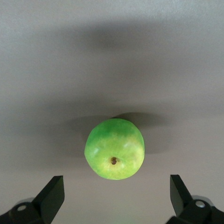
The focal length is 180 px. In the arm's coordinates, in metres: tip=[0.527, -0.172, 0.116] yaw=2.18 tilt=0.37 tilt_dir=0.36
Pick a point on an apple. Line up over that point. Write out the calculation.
Apple: at (114, 149)
Where the gripper would land: (125, 132)
Error right in the picture: about -0.012 m
Error up in the picture: about -0.014 m
Picture right, in the arm's axes = (cos(yaw), sin(yaw)) = (cos(2.18), sin(2.18)) = (-0.572, 0.820)
Picture up, in the arm's axes = (-sin(yaw), cos(yaw)) = (-0.820, -0.572)
Move = error right * picture right + error up * picture up = -0.012 * (-0.572, 0.820) + (-0.014) * (-0.820, -0.572) = (0.018, -0.002) m
Goal = tip + move = (0.527, -0.172) + (0.018, -0.002) = (0.545, -0.174) m
Length of the move = sqrt(0.018^2 + (-0.002)^2) = 0.018 m
Lined up before the move (within 0.02 m)? 0.018 < 0.02, so yes
